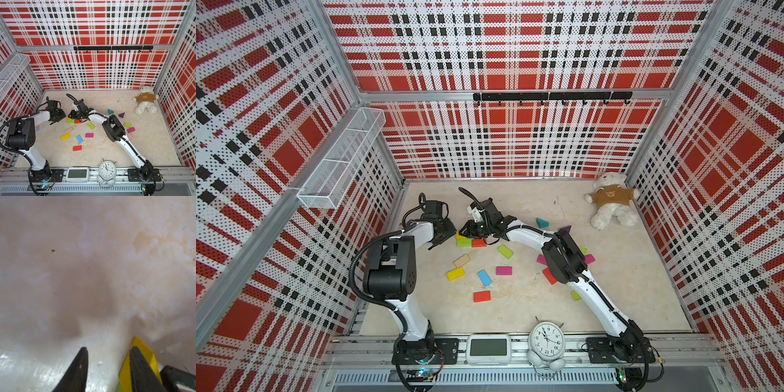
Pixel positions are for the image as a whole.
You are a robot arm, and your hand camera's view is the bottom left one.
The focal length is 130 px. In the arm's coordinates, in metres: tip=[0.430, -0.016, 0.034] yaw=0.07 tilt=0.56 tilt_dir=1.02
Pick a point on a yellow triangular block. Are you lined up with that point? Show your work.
Yellow triangular block: pixel (151, 354)
Going straight down, the gripper lands at: (100, 341)
Gap right in the image ≈ 0.035 m
Gap up in the image ≈ -0.004 m
Image right, in the arm's axes = (cos(yaw), sin(yaw)) = (cos(0.07), sin(0.07)) = (0.998, 0.070)
Image up, in the arm's axes = (-sin(yaw), cos(yaw)) = (-0.070, 0.998)
Move = gap right * image right + gap up * image up = 0.035 * (0.998, 0.070) + (-0.004) * (-0.070, 0.998) = (0.035, -0.002) m
Target = tip + move = (0.430, -0.016) + (0.035, -0.002) = (0.465, -0.018) m
Distance to move = sqrt(0.035^2 + (-0.002)^2) = 0.035 m
Lined up (within 0.02 m)? 0.035 >= 0.02, so no
